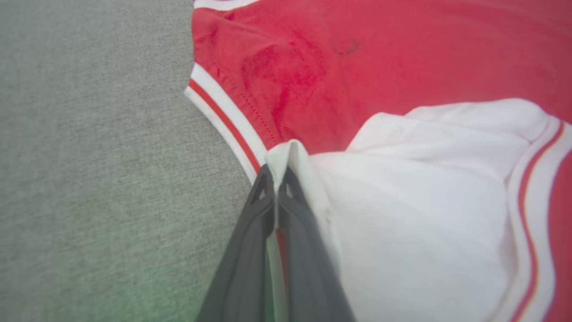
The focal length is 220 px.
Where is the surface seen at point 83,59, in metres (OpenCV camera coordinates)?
(-0.130, -0.060, 0.133)

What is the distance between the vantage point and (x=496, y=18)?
15.9 cm

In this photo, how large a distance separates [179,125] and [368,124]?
3.89 inches

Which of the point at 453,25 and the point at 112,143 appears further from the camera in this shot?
the point at 453,25

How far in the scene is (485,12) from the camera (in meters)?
0.16

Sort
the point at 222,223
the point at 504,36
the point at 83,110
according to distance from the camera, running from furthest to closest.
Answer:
the point at 504,36 > the point at 83,110 > the point at 222,223

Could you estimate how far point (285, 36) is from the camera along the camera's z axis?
0.14 metres

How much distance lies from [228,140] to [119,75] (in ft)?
0.27

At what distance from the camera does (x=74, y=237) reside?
90 mm

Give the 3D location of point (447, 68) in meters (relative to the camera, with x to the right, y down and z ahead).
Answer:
(0.102, -0.053, 0.134)

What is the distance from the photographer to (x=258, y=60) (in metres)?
0.12

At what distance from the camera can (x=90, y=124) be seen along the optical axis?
0.368 ft

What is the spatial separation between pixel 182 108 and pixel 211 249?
0.07 m

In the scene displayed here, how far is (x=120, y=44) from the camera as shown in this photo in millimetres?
138

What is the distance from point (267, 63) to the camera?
0.386 ft

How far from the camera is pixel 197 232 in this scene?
93 millimetres

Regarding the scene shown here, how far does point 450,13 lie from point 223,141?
0.19 m

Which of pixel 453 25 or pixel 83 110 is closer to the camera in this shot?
pixel 83 110

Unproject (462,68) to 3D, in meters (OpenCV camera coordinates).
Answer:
(0.112, -0.054, 0.135)

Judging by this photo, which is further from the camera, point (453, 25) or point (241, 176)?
point (453, 25)

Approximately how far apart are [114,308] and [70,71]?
139mm

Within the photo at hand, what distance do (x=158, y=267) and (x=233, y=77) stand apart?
0.09 meters

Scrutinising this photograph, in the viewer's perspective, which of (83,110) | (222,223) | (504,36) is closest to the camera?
(222,223)
